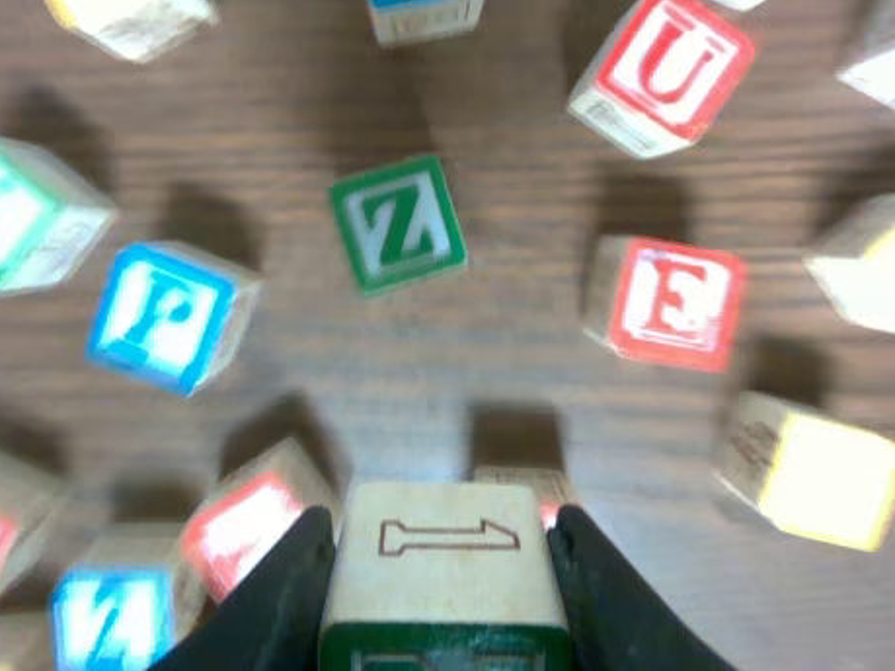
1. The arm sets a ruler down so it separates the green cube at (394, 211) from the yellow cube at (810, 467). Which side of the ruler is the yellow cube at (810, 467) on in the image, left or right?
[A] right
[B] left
[A] right
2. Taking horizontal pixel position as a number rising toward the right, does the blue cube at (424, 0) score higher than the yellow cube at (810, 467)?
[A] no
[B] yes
[A] no
